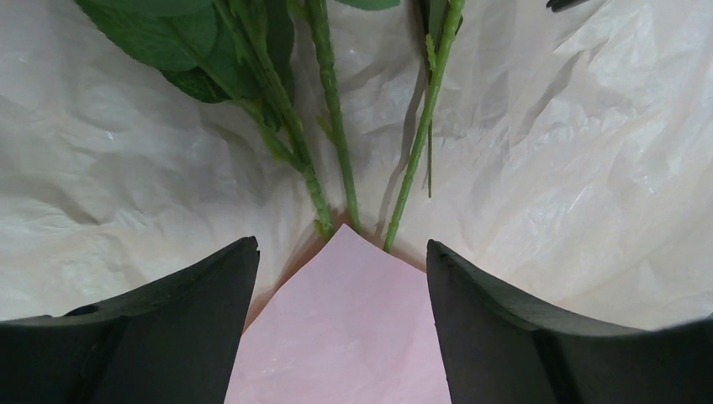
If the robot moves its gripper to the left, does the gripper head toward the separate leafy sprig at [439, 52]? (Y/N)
N
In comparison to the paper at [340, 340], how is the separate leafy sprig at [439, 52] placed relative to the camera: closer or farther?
closer
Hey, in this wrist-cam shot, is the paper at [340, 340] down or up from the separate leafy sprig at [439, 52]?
down
